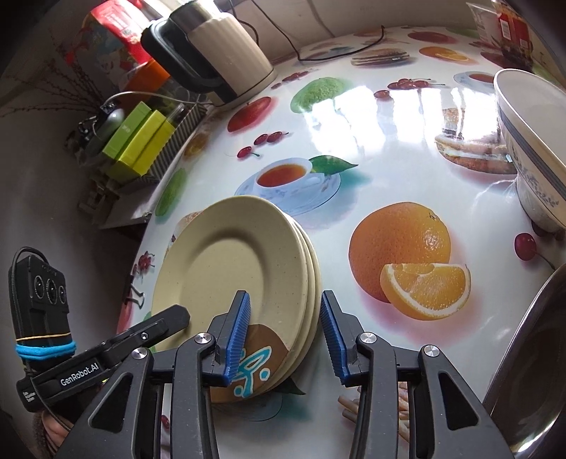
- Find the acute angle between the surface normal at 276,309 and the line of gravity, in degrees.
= 15
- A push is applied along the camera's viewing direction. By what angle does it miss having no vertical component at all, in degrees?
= 49
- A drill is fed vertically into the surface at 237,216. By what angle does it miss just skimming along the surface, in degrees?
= 71
